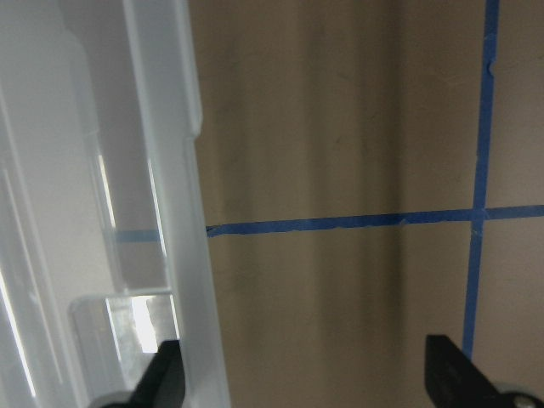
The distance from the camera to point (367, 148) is 31 cm.
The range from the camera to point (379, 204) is 32 cm.
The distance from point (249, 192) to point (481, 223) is 19 cm.
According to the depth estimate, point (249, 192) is 32 cm from the camera.
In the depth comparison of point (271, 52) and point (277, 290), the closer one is point (271, 52).
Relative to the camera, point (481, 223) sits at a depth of 33 cm.
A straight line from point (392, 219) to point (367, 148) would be 6 cm long.
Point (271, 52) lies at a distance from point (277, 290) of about 19 cm.
